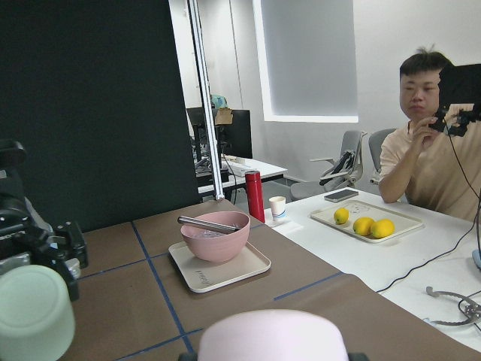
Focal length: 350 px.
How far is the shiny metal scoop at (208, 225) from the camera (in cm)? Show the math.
Physical size ≈ 17.2 cm
Edge pixels: (177, 219), (235, 231)
Size in the image = √((235 − 177)² + (231 − 219)²) = 59 px
Distance from the camera = focal length × physical size / size in the image = 350 × 17.2 / 59 = 102.0 cm
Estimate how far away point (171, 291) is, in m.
0.85
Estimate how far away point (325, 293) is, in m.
0.77
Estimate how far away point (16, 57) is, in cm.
119.0
